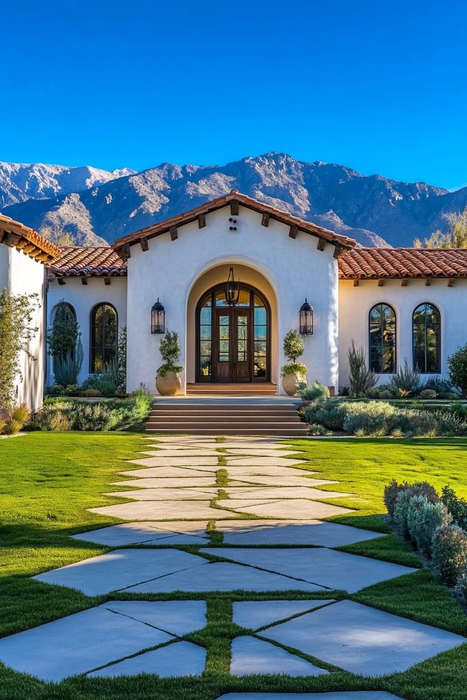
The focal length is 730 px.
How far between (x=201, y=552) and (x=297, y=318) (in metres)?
15.0

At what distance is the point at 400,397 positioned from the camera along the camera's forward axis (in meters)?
20.5

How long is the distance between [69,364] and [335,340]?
26.3 ft

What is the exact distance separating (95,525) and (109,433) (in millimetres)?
8338

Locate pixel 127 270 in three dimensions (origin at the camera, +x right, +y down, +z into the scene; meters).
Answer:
(-2.94, -2.23, 20.34)

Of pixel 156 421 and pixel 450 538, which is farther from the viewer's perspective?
pixel 156 421

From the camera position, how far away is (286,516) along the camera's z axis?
6.90 meters

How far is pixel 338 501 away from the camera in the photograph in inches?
300

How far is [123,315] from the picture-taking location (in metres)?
22.5

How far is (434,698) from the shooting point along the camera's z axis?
3.10 m

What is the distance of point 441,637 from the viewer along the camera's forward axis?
12.5 ft

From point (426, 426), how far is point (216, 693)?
42.1ft

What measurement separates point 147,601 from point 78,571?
850mm

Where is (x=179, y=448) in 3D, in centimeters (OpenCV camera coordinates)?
(-93, 169, 1245)

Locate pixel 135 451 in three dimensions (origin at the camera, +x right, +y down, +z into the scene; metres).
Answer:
(-1.60, 1.66, 11.85)

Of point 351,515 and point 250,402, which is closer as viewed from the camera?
point 351,515

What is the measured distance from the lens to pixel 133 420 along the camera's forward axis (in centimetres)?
1583

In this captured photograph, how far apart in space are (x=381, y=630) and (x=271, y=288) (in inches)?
734

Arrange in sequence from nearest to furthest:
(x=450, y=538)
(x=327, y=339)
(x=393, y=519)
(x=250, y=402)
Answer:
1. (x=450, y=538)
2. (x=393, y=519)
3. (x=250, y=402)
4. (x=327, y=339)

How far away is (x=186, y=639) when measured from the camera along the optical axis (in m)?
3.72

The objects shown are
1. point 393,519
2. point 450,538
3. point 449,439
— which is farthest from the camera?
point 449,439

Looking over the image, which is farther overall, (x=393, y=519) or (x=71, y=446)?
(x=71, y=446)

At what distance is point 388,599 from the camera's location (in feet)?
14.4
